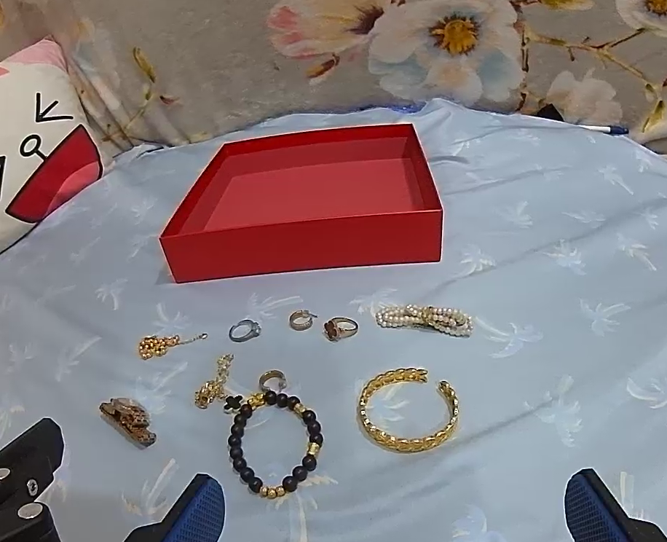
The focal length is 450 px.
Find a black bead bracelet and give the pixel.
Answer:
(275, 447)

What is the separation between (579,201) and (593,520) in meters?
0.46

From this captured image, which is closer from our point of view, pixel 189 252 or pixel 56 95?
pixel 189 252

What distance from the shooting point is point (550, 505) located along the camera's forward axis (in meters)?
0.19

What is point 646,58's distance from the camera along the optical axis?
1.637 feet

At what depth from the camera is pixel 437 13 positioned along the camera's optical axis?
0.55 meters

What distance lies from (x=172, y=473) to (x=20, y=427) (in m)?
0.16

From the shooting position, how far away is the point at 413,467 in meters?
0.22

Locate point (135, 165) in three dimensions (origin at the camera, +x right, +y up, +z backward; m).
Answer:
(-0.313, 0.176, -0.657)

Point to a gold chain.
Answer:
(161, 345)

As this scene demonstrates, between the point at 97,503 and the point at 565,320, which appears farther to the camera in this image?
the point at 565,320

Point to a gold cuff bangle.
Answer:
(410,418)

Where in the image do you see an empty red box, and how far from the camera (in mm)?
(306, 203), 493 mm

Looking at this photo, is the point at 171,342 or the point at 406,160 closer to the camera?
the point at 171,342

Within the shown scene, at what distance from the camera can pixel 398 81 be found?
2.111 ft

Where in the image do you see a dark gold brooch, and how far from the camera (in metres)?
(128, 422), 0.261 metres

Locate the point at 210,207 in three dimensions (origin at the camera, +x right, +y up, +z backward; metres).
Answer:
(-0.140, 0.075, -0.500)

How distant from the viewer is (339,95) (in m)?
0.67

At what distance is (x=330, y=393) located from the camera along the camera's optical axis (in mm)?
271

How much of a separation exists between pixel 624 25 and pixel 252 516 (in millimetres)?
715

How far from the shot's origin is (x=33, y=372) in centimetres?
32.5

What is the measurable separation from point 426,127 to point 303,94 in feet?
0.70
